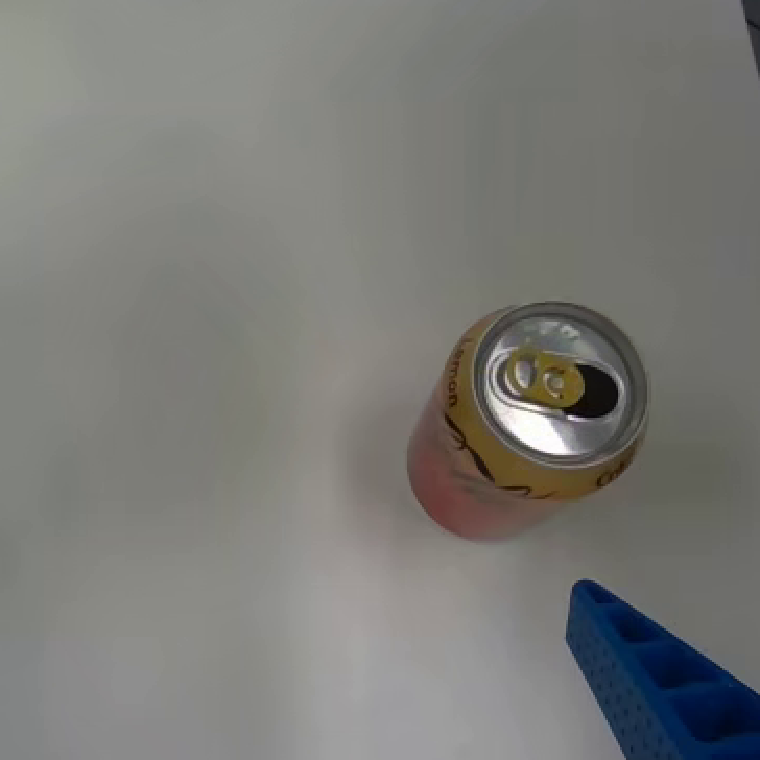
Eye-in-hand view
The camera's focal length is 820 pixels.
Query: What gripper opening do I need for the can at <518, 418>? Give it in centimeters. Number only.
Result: 6.2
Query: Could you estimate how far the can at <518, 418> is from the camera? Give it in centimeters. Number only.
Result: 24.8
